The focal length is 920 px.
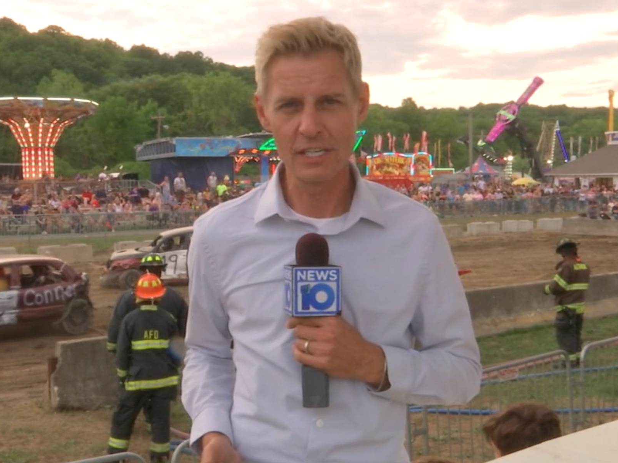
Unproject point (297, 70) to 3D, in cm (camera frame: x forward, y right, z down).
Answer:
(224, -3, -40)

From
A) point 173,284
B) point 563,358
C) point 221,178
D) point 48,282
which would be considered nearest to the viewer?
point 563,358

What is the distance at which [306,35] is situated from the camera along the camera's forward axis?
223 centimetres

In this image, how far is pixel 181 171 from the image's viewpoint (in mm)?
55566

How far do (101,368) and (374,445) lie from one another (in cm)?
883

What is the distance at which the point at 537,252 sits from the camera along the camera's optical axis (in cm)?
3057

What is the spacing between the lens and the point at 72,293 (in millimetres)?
16096

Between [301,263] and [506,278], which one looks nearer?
[301,263]

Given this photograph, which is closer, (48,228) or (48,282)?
(48,282)

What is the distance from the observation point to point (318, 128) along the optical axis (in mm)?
2230

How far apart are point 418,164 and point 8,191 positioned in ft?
116

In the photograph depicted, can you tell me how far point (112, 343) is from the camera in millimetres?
9040

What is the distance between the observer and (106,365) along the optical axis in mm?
10657

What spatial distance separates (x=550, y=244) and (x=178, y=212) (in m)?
13.8

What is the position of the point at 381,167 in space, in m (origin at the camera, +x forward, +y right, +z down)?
(66.37, 5.27, -4.63)

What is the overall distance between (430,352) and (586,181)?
232 feet

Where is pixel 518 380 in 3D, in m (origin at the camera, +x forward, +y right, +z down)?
(7.18, 1.65, 1.17)

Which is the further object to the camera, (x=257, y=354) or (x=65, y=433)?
(x=65, y=433)

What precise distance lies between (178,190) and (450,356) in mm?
41582

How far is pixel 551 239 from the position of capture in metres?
35.5

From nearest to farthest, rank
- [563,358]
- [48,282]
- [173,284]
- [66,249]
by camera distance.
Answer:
[563,358], [48,282], [173,284], [66,249]

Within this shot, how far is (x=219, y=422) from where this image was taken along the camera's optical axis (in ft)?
7.47

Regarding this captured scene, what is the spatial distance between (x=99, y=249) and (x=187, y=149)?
80.7 ft
